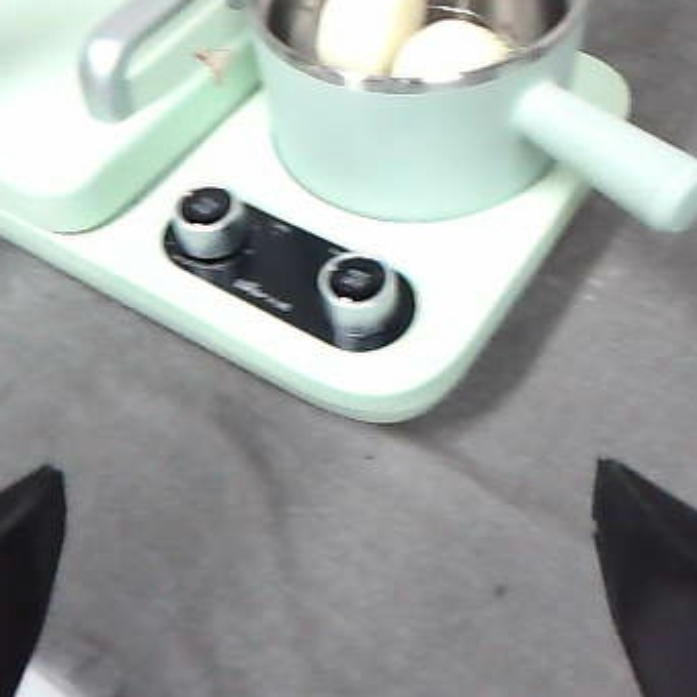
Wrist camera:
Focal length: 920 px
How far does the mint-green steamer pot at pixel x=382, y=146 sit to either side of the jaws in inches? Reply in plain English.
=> Should be 0.9 inches to the right.
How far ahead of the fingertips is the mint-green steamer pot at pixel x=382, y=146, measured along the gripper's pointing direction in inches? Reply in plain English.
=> It's 11.7 inches.
